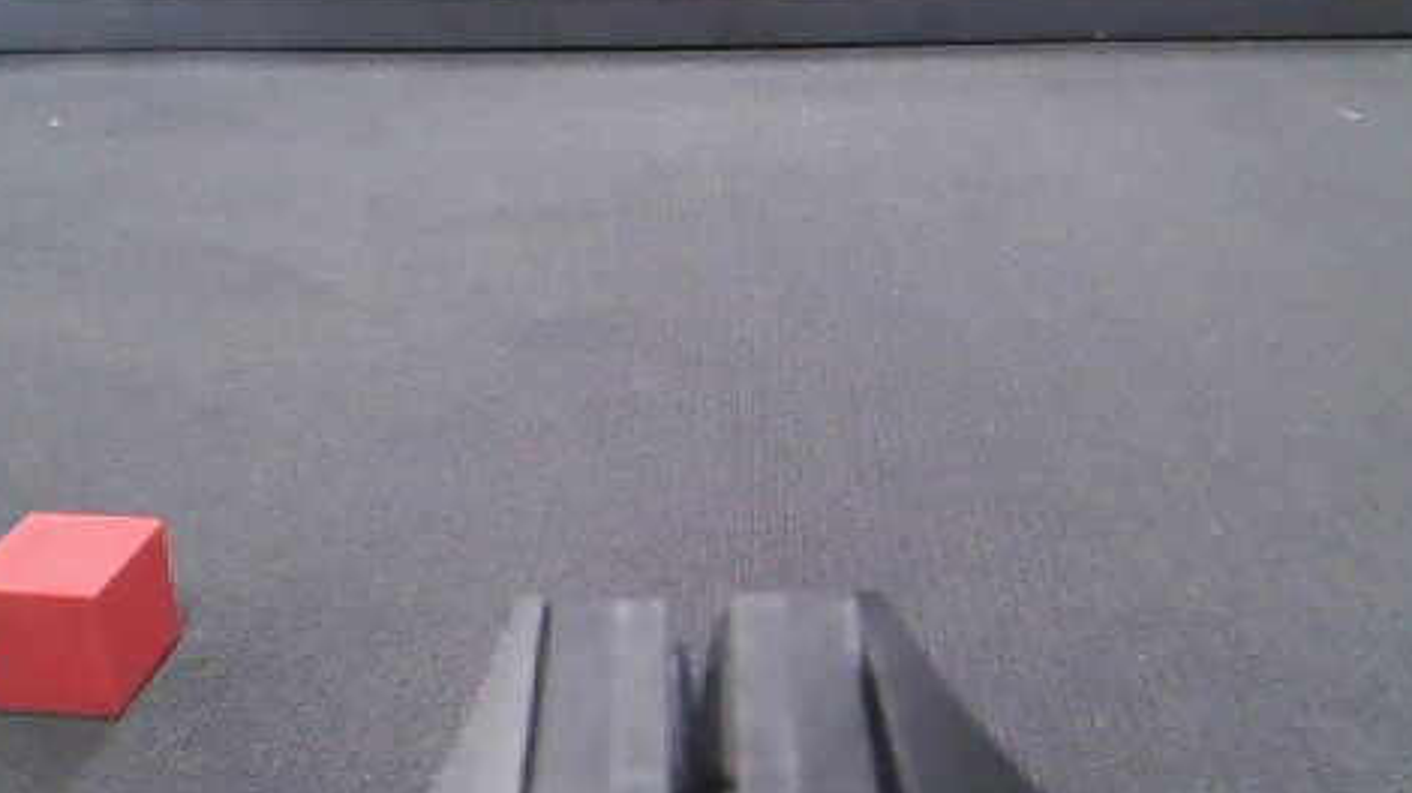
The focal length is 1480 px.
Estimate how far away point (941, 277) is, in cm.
59.7
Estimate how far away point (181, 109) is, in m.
0.865
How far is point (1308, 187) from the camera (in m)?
0.686
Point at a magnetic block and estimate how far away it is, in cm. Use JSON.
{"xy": [70, 620], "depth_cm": 34.5}
